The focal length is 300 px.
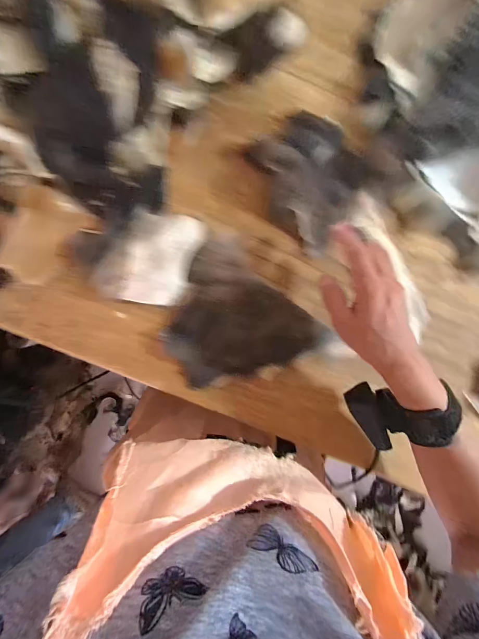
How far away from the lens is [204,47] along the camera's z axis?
0.32 metres

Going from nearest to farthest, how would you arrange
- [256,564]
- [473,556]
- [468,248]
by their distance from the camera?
[256,564]
[473,556]
[468,248]

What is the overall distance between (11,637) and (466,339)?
0.48 meters

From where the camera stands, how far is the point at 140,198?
33.2cm

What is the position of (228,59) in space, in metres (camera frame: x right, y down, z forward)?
(-0.012, -0.294, 0.335)

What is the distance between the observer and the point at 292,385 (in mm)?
364

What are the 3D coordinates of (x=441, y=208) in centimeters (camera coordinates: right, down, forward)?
(24.2, -13.2, 35.4)

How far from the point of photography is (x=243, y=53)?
1.122 ft

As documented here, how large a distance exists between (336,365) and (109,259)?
0.926ft

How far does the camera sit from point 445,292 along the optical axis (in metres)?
0.38

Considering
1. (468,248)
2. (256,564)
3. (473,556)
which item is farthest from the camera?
(468,248)

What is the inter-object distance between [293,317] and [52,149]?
30.3 cm

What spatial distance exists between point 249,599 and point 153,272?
0.901 feet

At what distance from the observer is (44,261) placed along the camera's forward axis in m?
0.33

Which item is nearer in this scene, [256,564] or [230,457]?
[256,564]

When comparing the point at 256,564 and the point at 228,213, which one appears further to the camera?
the point at 228,213

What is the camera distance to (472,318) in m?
0.38

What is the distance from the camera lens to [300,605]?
0.17 m

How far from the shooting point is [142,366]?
1.143 ft

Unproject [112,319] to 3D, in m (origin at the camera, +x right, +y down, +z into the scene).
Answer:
(-0.144, 0.000, 0.336)

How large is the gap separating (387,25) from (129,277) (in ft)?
1.48

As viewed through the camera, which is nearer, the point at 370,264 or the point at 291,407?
the point at 370,264

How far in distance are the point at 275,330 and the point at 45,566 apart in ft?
0.90
